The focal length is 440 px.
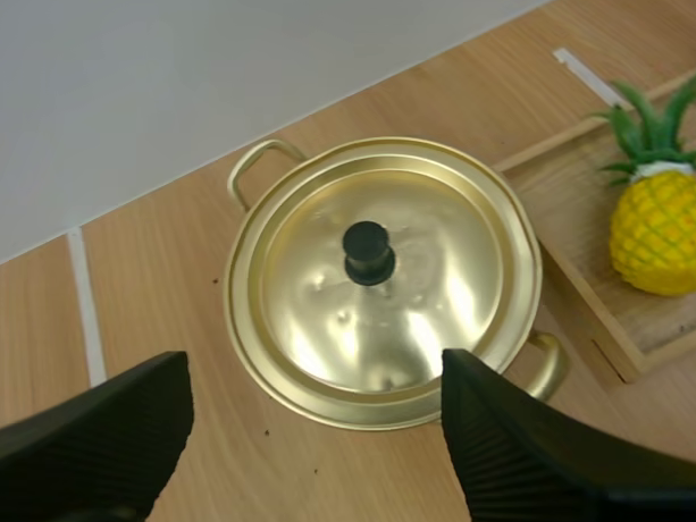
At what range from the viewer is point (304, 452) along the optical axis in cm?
27.8

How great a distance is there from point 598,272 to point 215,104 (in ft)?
1.019

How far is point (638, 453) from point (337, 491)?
0.237 m

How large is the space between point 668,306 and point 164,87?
0.370m

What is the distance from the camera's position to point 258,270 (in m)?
0.257

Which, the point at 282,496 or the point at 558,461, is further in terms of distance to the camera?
the point at 282,496

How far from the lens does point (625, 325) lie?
26.0cm

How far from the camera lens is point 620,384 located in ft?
0.838

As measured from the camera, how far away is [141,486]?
93mm

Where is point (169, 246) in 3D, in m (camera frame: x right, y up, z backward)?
(-0.148, 0.012, -0.369)

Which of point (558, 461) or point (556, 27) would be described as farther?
point (556, 27)

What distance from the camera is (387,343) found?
0.729ft

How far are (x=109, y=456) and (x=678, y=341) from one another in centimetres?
29.7

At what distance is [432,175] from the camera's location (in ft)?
0.832

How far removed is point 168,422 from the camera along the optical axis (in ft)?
0.342

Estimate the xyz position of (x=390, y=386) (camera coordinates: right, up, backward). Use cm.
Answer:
(2.1, -6.1, -21.5)

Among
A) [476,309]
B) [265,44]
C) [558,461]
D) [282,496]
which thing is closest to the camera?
[558,461]

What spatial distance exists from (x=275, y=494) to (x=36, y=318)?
25.0 centimetres

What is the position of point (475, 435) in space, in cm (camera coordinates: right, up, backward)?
(2.6, -3.6, -9.0)

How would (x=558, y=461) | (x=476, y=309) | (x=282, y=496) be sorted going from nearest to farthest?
(x=558, y=461) → (x=476, y=309) → (x=282, y=496)

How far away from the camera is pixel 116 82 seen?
0.303m

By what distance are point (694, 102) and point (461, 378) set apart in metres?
0.346
